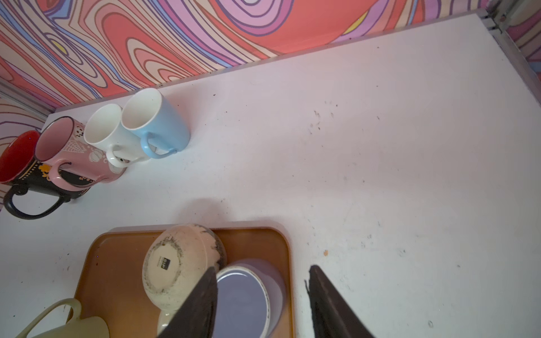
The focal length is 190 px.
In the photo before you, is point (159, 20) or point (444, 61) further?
point (159, 20)

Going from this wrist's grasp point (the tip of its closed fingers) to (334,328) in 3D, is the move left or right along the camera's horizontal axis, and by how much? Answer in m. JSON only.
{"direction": "right", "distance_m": 0.024}

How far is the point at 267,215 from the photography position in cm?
31.1

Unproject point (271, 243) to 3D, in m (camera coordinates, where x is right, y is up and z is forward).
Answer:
(0.016, -0.107, 0.292)

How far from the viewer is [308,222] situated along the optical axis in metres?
0.291

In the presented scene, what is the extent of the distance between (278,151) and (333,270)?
0.196 meters

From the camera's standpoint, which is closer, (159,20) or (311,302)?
(311,302)

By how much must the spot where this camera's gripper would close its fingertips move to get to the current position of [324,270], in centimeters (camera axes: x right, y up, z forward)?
(8.8, -8.2, 16.8)

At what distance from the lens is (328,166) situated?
12.42 inches

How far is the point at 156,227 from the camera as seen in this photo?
357mm

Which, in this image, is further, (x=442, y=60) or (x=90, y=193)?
(x=90, y=193)

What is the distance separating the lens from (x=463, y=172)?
0.264 m

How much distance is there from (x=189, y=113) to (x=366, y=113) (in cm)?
37.2

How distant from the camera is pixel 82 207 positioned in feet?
1.393

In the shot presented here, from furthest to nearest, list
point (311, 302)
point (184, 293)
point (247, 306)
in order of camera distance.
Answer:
point (184, 293), point (247, 306), point (311, 302)

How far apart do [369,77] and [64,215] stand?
70.8 centimetres

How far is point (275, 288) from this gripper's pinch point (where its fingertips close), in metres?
0.149

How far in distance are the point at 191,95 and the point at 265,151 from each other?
252mm

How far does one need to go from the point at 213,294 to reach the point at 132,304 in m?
0.336

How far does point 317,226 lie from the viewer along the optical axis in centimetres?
28.6

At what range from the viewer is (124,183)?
417mm

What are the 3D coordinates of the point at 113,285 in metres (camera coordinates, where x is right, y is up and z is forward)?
(-0.260, -0.192, 0.334)

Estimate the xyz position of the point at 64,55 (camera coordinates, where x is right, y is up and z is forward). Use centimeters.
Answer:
(-49.6, 26.6, 47.7)

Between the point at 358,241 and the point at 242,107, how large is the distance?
1.040ft

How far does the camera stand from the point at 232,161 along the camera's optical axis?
1.204 ft

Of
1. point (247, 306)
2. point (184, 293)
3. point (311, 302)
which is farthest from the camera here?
point (184, 293)

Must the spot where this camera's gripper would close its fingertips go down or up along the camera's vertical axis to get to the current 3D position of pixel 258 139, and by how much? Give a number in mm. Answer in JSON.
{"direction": "up", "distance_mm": 104}
